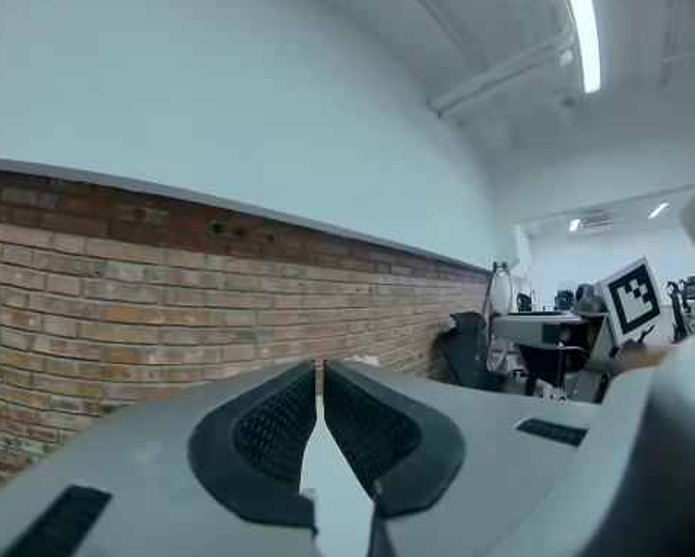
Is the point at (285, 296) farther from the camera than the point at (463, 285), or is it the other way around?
That's the point at (463, 285).
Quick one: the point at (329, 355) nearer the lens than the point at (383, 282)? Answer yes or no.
yes
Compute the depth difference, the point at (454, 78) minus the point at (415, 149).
Roughly 0.31 meters.
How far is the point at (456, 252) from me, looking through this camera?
1.56 meters from the camera.
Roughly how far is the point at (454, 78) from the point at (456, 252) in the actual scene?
Straight line: 1.75 meters.
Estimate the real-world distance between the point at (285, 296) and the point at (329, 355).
0.33 meters
